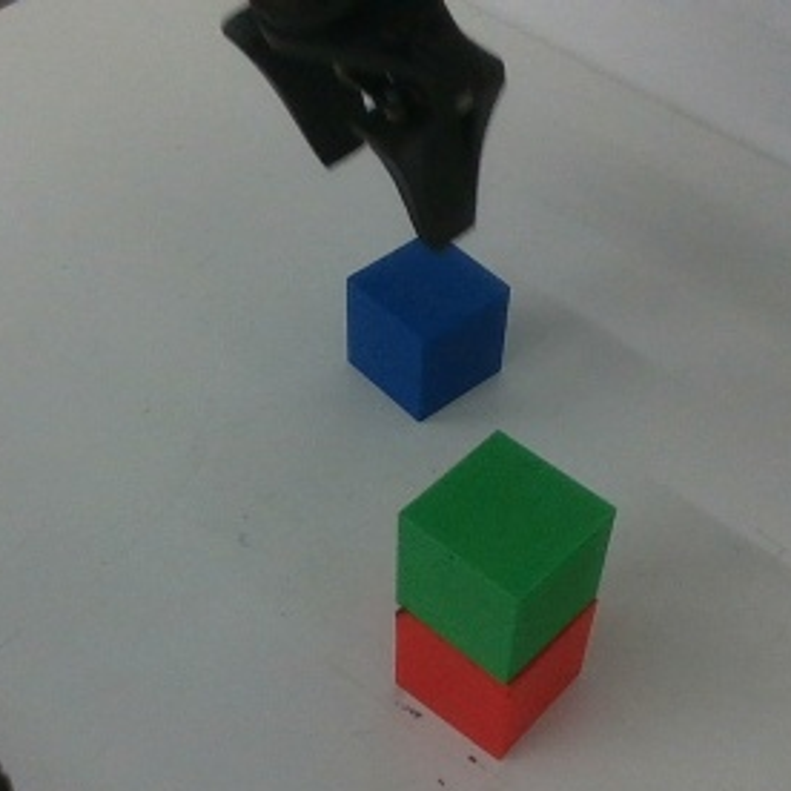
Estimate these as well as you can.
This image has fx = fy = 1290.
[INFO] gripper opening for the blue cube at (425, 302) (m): 0.073
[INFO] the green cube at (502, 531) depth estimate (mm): 403
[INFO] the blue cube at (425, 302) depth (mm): 550
